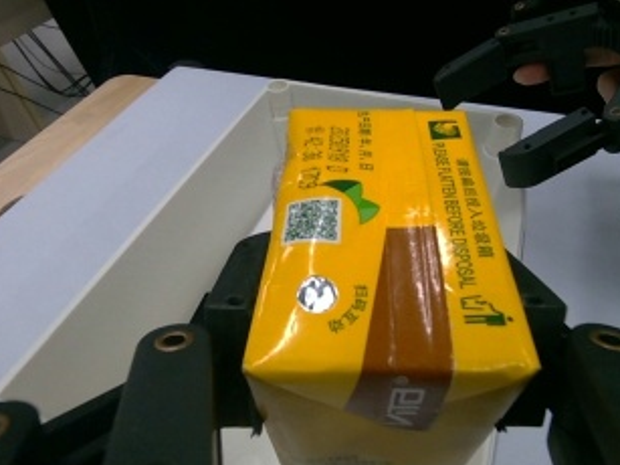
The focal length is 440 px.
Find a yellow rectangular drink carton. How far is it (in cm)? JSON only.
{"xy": [384, 271], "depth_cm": 7.2}
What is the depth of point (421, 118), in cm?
9.6
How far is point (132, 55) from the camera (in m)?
1.222
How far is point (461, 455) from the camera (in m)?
0.085
